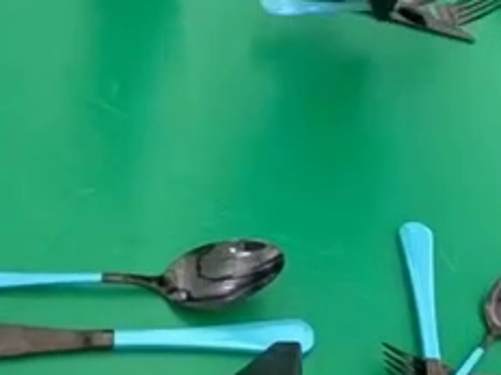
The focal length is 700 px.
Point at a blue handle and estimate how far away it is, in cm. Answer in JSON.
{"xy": [234, 339], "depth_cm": 35.6}
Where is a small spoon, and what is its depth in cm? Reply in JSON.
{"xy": [223, 272], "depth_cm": 36.0}
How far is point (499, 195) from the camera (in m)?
0.496
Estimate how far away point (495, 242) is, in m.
0.465
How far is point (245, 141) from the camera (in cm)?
45.3
